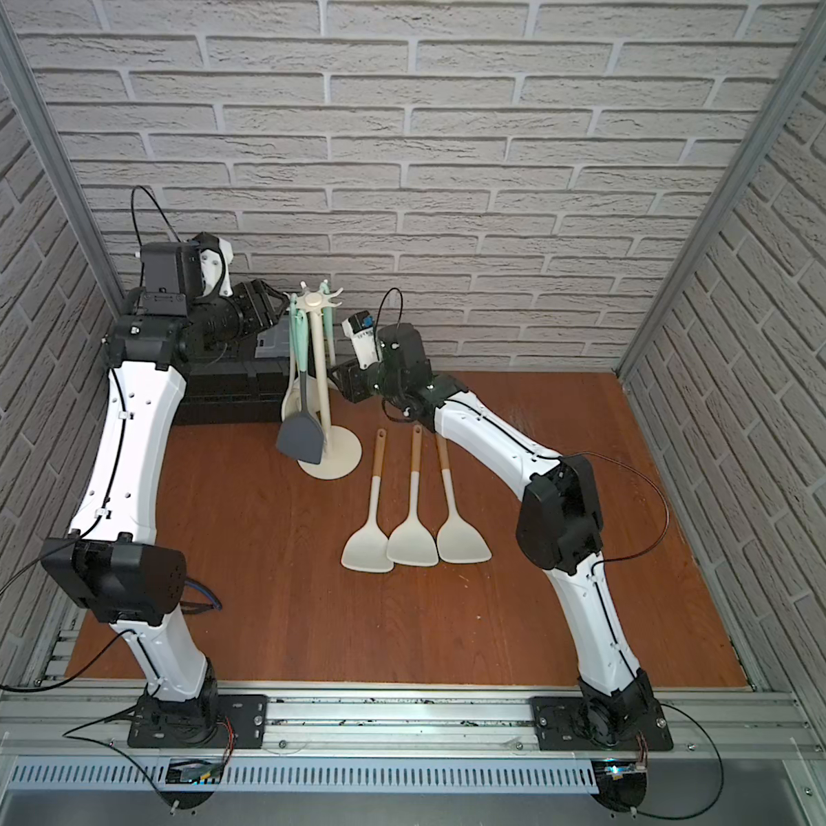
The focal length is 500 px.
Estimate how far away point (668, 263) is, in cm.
104.3
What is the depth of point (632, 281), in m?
1.08
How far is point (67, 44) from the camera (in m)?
0.75
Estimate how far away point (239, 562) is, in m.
0.92
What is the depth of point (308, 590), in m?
0.89
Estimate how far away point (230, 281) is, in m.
0.66
